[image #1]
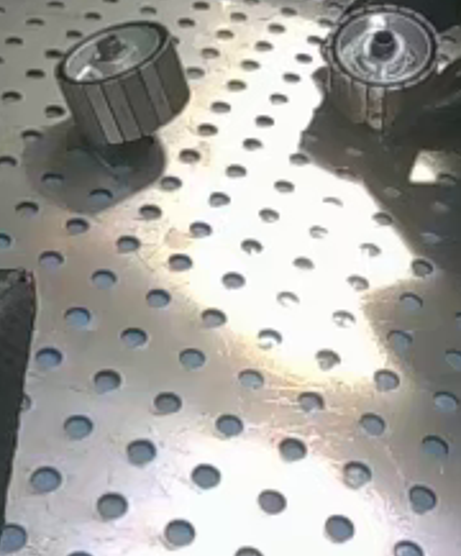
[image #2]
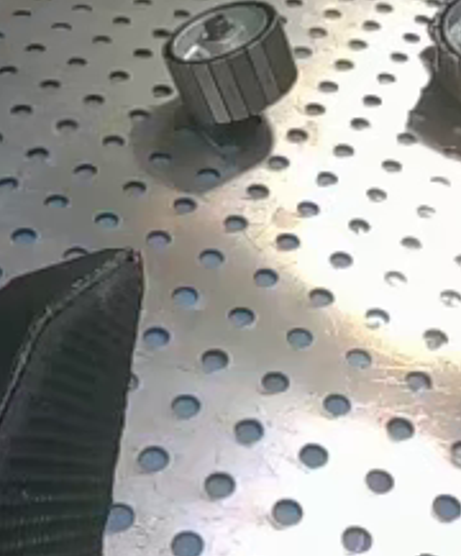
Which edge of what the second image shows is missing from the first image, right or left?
left
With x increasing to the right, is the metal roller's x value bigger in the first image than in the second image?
no
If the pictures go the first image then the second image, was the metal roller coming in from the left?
yes
